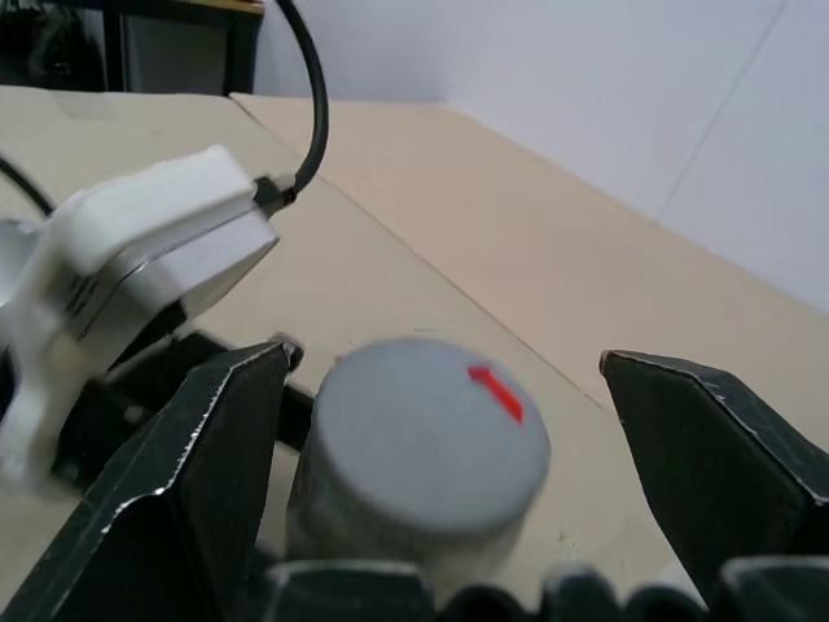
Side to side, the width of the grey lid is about 5 cm.
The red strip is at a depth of 13 cm.
